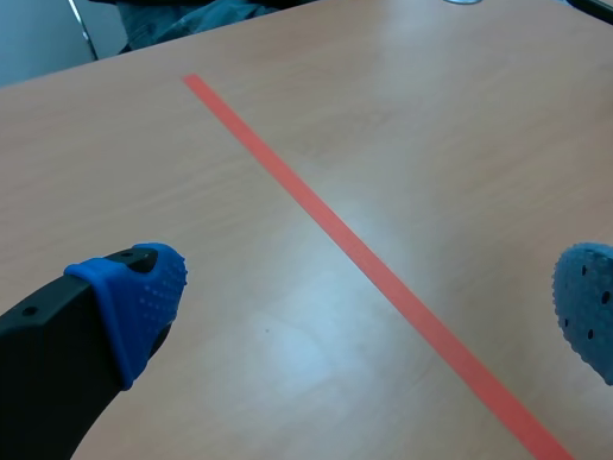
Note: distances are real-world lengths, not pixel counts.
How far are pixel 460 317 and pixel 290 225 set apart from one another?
15.8cm

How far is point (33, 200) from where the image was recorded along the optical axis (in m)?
0.42

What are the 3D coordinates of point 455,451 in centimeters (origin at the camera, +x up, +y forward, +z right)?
(-13.8, 28.0, 9.3)

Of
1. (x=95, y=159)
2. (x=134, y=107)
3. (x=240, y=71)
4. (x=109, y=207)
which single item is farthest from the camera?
(x=240, y=71)

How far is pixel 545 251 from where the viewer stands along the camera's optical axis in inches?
14.90

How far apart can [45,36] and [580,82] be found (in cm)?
110.7

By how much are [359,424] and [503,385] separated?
0.10 m

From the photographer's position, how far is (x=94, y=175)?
0.44 m

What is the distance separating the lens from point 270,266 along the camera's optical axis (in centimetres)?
37.3

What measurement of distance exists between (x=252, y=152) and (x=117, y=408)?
0.26 meters

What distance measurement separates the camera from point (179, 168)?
448 mm

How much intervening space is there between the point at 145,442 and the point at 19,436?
24.6 cm

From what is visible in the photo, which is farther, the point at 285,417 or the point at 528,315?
the point at 528,315

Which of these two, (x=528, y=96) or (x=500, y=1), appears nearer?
(x=528, y=96)

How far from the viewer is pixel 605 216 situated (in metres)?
0.40

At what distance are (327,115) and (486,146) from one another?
16.6cm

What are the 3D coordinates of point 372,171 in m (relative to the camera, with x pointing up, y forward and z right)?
(0.055, 0.442, 0.063)

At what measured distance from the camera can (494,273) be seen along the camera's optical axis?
36.4 centimetres

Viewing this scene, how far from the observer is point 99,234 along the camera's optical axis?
397 millimetres

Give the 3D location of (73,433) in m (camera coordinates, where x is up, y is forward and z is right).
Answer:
(-0.036, 0.083, -0.041)

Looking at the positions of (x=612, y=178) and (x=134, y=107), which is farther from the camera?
(x=134, y=107)

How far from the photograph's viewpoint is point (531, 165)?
0.45m

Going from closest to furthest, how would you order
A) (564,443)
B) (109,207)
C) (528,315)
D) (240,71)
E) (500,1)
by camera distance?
(564,443) < (528,315) < (109,207) < (240,71) < (500,1)
